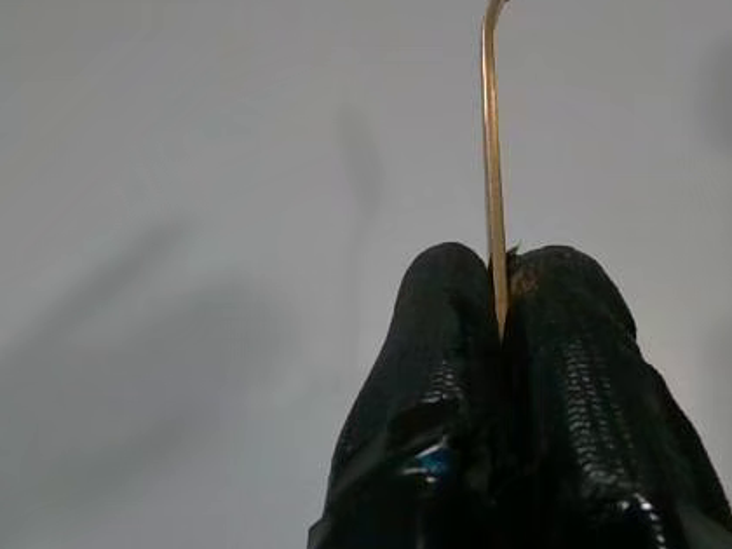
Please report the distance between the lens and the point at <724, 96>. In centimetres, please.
About 23.3 cm.
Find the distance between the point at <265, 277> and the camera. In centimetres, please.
About 24.5 cm.
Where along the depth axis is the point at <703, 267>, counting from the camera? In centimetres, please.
About 18.8 cm.
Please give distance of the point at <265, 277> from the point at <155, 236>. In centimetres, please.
About 6.2 cm.
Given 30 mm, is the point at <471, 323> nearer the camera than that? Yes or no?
No.
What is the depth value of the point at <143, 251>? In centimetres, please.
About 27.8 cm.
